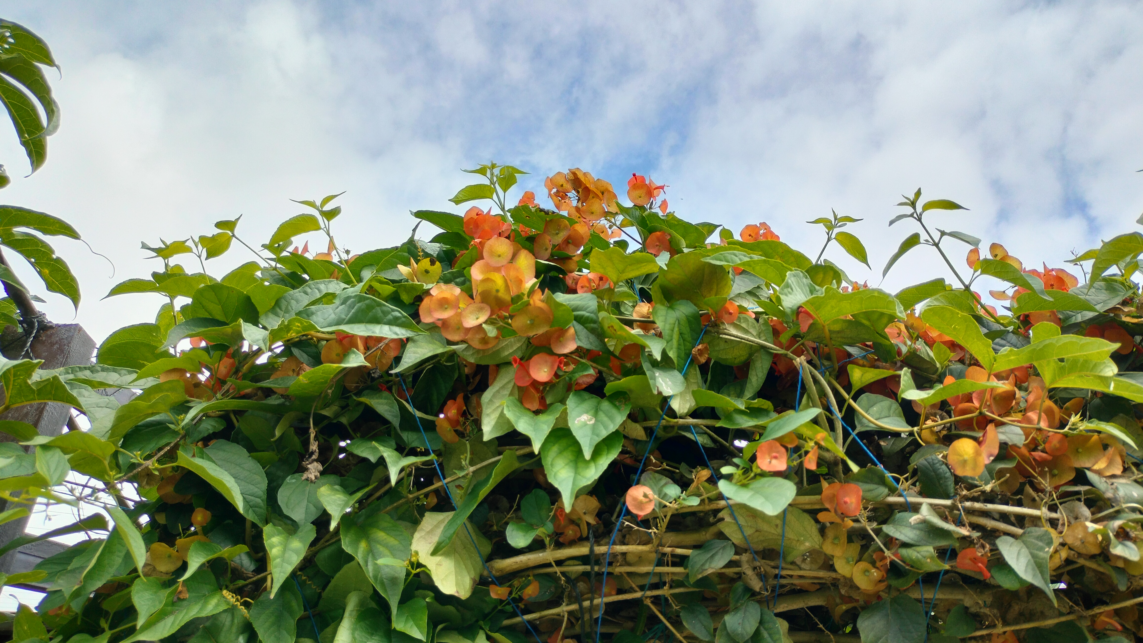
how long the green leaf at (361, 317) is? (in cm) No need to be exact. Say it as you would aloud. Nine centimetres.
Give the depth of the green leaf at (361, 317) relative to the camera. (in cm) No need to be exact. Say it as you would aloud. Forty-six centimetres.
